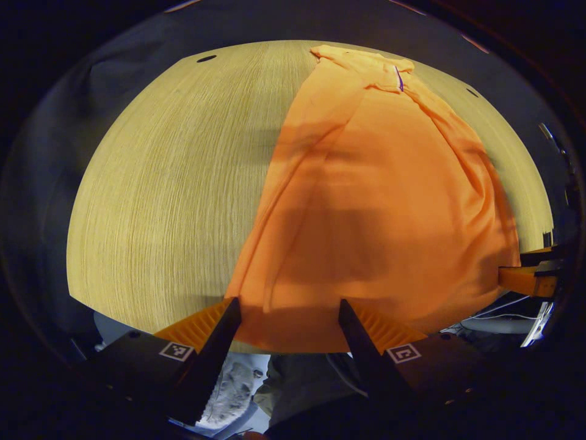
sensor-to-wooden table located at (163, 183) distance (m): 0.184
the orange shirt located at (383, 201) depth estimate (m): 0.165
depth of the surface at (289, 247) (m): 0.155
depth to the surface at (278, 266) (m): 0.150
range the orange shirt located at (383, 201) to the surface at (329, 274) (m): 0.088
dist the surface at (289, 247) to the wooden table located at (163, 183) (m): 0.165
